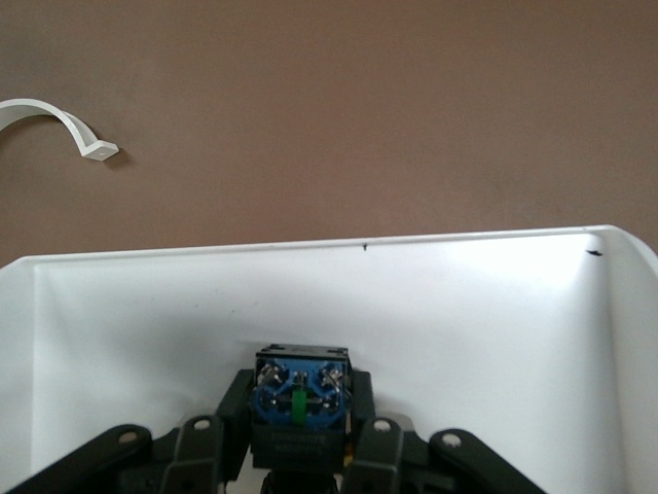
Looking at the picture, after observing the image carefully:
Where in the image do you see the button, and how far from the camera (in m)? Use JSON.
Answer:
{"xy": [301, 386], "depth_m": 0.144}

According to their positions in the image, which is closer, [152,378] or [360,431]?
[360,431]

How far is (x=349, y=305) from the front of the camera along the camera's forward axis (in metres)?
0.173

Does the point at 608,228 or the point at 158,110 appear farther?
the point at 158,110

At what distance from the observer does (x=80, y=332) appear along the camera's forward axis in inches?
7.52

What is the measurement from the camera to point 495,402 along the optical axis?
0.171 m

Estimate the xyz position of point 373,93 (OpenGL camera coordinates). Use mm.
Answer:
(41, 152, -387)

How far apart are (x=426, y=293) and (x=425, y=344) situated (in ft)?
0.072

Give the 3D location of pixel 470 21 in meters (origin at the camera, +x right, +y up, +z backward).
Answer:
(0.134, 0.220, -0.381)

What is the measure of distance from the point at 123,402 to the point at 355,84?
0.331 m

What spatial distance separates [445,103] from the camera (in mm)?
379

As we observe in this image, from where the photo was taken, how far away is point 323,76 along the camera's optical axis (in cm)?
39.3

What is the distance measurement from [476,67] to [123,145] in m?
0.364

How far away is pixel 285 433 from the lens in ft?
0.447

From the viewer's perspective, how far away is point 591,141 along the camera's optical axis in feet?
1.189

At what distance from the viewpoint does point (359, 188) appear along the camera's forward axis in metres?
0.383

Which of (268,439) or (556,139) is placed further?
(556,139)
